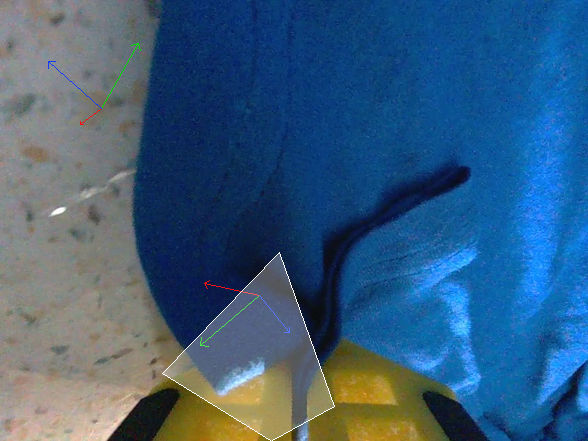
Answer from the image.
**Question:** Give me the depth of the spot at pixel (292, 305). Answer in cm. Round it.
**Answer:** 8 cm.

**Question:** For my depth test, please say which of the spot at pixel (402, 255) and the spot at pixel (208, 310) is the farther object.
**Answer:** The spot at pixel (402, 255).

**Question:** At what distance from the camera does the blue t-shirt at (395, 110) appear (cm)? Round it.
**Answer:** 8 cm.

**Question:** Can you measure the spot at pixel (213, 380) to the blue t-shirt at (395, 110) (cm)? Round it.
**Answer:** 7 cm.

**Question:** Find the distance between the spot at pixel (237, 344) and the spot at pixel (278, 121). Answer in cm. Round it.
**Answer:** 4 cm.

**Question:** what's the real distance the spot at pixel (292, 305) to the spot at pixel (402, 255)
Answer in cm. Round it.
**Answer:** 3 cm.

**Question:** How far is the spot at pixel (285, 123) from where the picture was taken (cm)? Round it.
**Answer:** 7 cm.

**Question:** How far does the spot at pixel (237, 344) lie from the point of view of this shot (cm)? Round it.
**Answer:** 7 cm.

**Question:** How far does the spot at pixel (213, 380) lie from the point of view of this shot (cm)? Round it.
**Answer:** 7 cm.

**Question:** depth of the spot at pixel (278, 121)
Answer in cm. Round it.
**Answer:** 7 cm.

